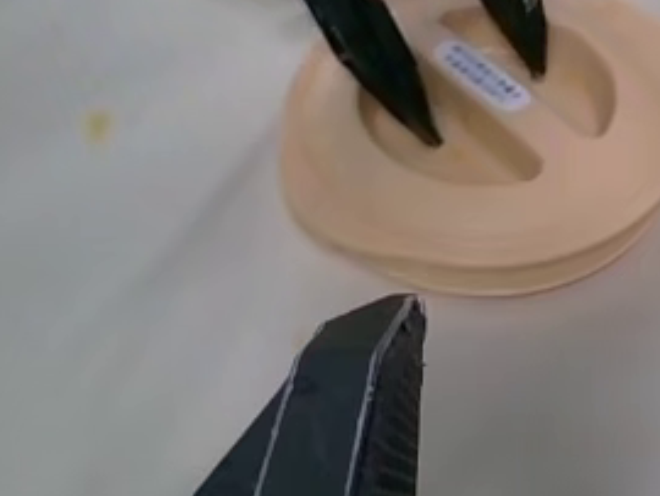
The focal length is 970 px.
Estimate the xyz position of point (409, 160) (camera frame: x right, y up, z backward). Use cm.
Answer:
(2.6, 2.8, -30.5)

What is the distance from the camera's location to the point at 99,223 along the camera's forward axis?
0.318 metres

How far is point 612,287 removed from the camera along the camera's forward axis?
0.274 metres

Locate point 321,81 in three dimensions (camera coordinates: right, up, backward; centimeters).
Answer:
(-0.2, 5.5, -32.5)

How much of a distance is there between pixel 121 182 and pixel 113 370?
73 mm

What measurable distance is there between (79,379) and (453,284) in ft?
0.353

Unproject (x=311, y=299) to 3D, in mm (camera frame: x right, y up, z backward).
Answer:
(-5, -15, -287)

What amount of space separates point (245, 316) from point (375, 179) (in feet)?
0.189

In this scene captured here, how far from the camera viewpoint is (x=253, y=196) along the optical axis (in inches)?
12.44

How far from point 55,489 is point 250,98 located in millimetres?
148

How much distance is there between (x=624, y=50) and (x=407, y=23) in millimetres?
77

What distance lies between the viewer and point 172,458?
26.1 cm

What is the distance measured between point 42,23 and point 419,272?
0.191 m

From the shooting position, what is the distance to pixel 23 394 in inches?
11.07

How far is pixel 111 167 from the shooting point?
33.2 cm

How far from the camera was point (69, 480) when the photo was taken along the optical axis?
0.262 m

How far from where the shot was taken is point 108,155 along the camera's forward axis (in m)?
0.337

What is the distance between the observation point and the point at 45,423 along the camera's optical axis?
0.274 meters
